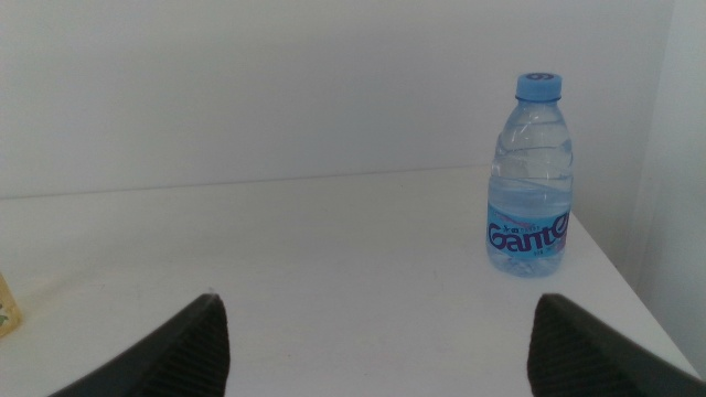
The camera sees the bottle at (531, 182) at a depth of 0.38 m.
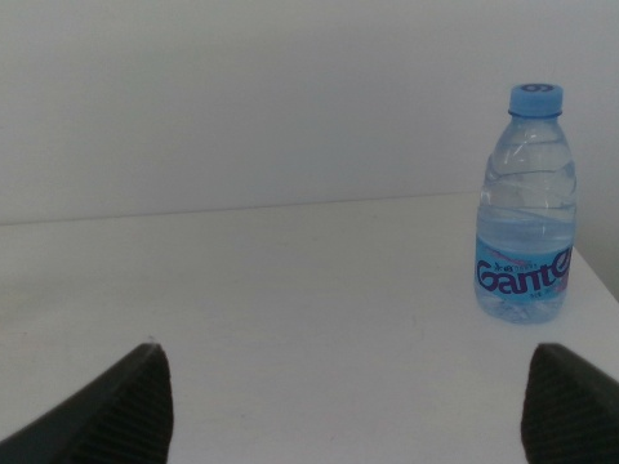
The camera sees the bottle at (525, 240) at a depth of 0.38 m.
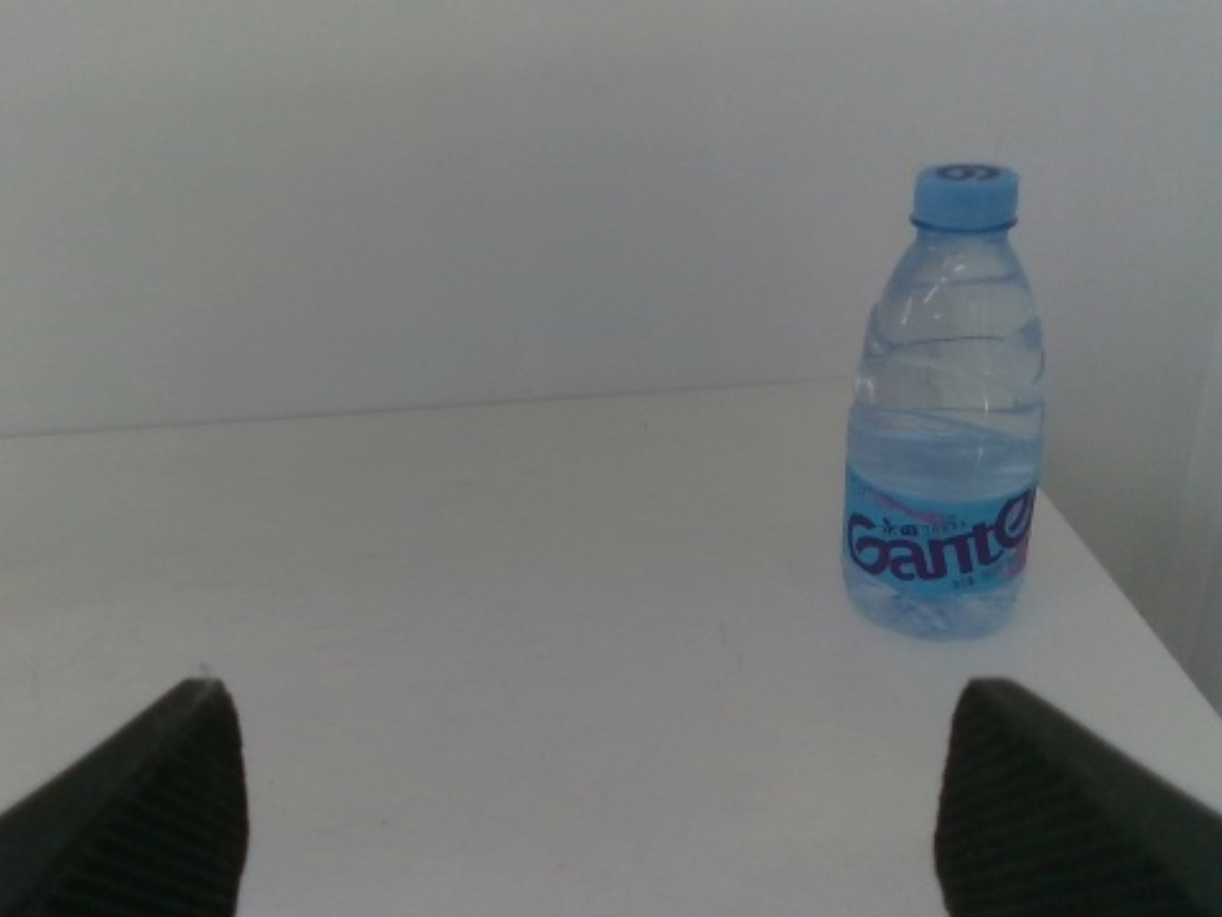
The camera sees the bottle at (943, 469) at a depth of 0.38 m.
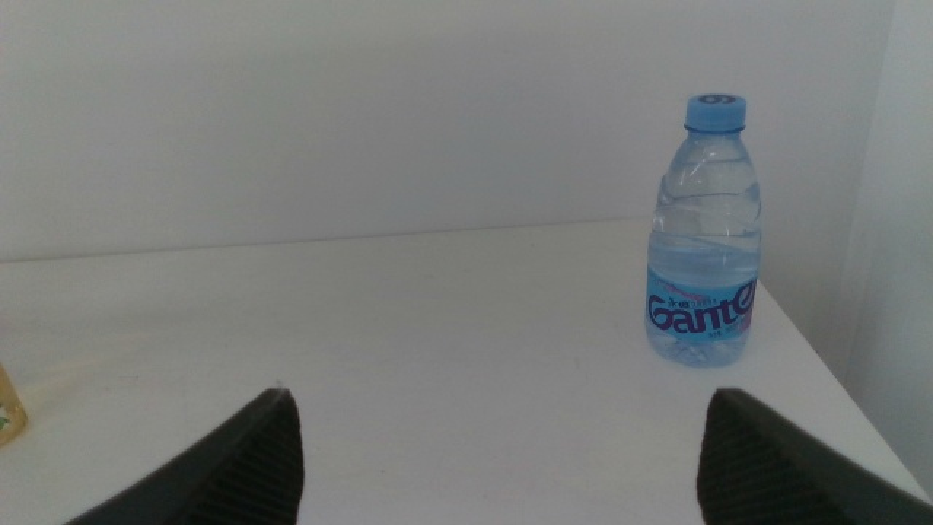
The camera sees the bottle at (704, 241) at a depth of 0.38 m.
